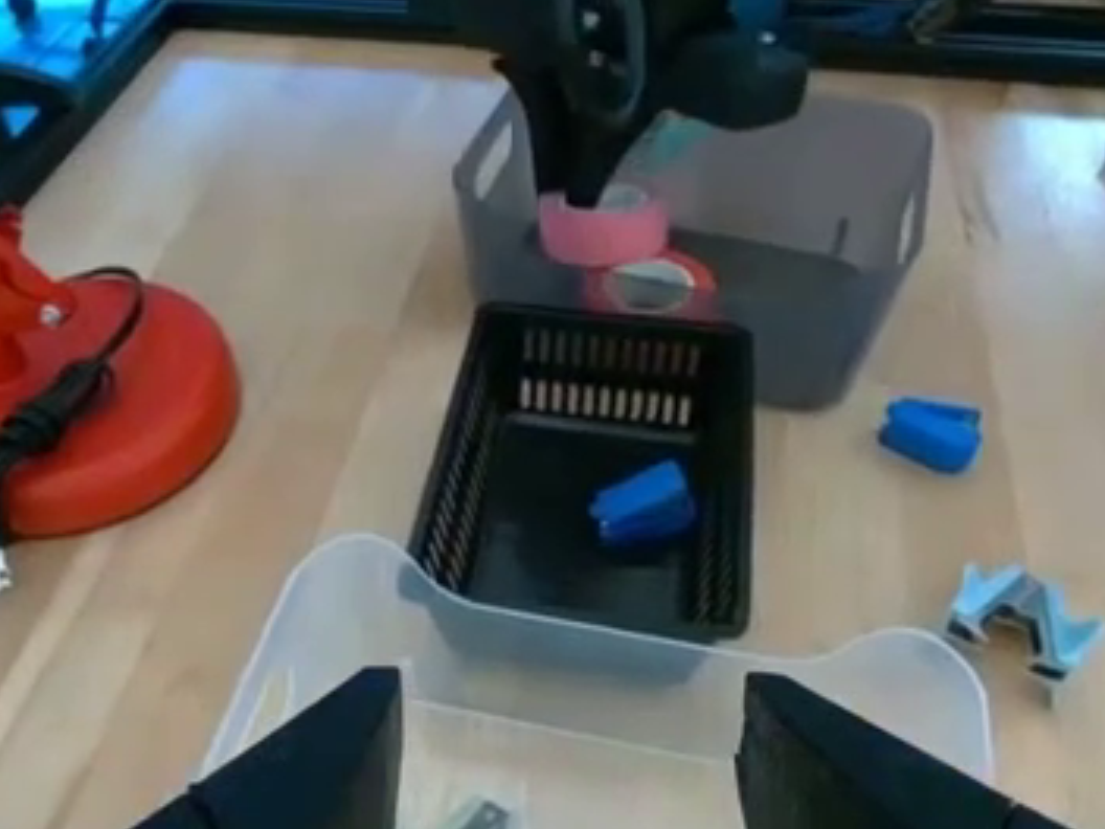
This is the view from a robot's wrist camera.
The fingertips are 22 cm off the tabletop.
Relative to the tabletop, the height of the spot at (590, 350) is 4 cm.
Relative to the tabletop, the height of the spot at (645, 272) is 4 cm.
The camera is 32 cm above the tabletop.
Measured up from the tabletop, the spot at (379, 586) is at 6 cm.
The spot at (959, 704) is 7 cm above the tabletop.
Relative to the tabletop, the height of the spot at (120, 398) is 3 cm.
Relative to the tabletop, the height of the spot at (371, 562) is 7 cm.
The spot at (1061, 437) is 0 cm above the tabletop.
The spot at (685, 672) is 4 cm above the tabletop.
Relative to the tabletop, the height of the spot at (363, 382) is 0 cm.
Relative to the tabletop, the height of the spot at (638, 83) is 12 cm.
